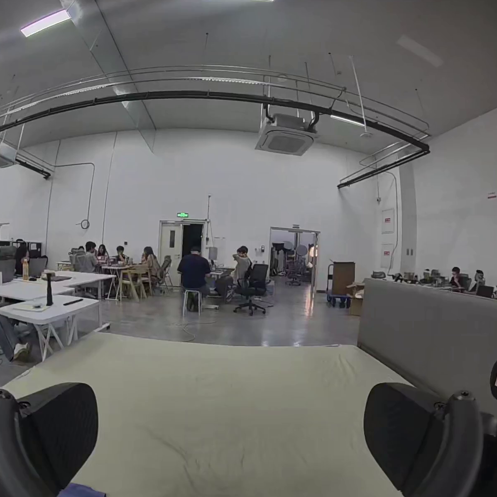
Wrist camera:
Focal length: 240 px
Query: Tell me the width of the shirt @ <193, 268> in the real world. Measure in centimetres. Format: JSON
Result: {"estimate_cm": 56}
